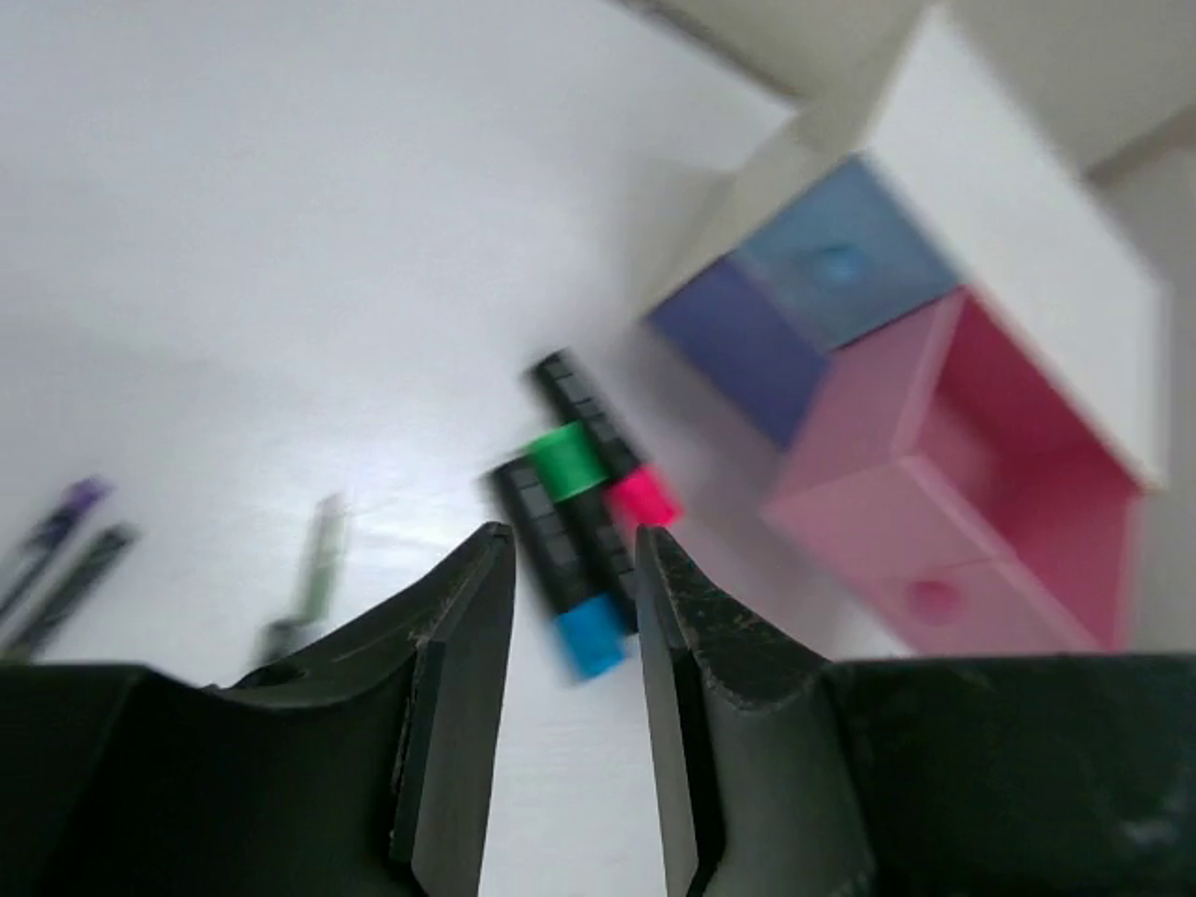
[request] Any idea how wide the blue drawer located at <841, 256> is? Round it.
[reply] 7 centimetres
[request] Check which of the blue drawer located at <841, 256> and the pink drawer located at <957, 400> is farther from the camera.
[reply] the pink drawer
